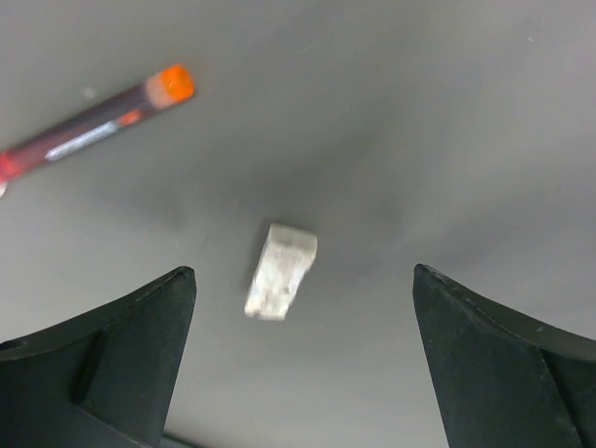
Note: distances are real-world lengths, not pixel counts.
Query: What is the Euclidean distance between point [431, 210] and point [222, 300]? Roughly is fine.
Result: 116 mm
Query: How far apart, point to point, are point [325, 311] and point [17, 258]? Roughly is fine.
Result: 158 mm
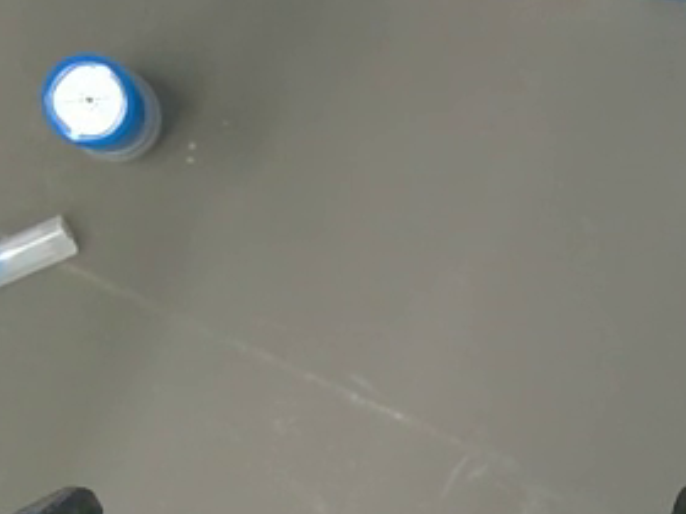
Query: What is the Euclidean distance between point [447, 197] and point [599, 194]? Roughly is fine.
Result: 61 mm
Query: How far apart, point to point, are point [354, 395] and point [138, 209]? Roughly is fine.
Result: 108 mm
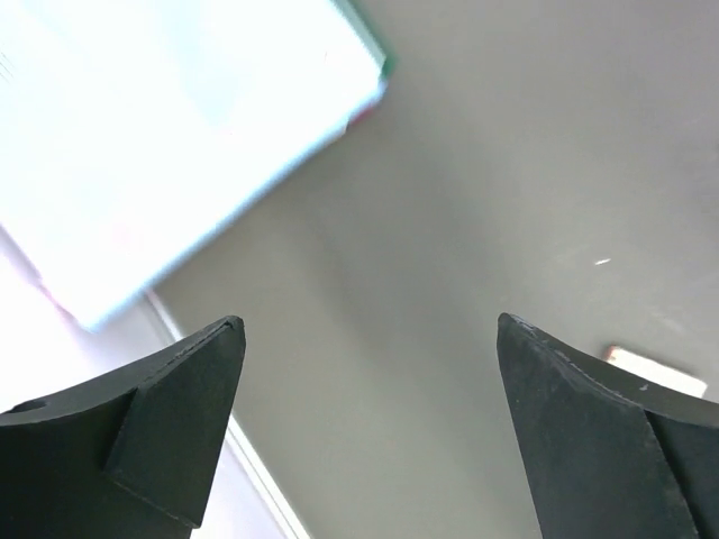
Query: What is the Euclidean distance between point [87, 496] and point [126, 83]? Roughly is fine.
Result: 338 mm
Query: How far apart, point to point, are point [11, 343] and point [679, 520]? Roughly is fine.
Result: 426 mm
